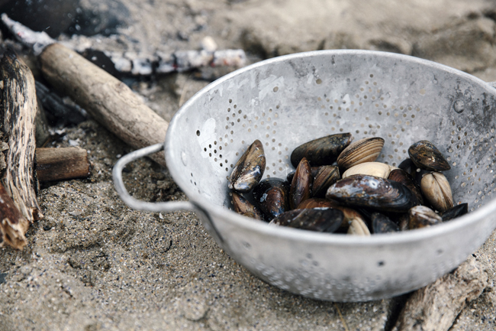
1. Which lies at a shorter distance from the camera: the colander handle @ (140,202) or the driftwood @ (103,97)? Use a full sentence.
From the camera's viewpoint, the closer of the colander handle @ (140,202) and the driftwood @ (103,97) is the colander handle.
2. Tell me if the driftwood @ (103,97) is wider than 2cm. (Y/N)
Y
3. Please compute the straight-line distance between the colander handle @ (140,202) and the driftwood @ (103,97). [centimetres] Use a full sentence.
The distance from the colander handle @ (140,202) to the driftwood @ (103,97) is 22.4cm.
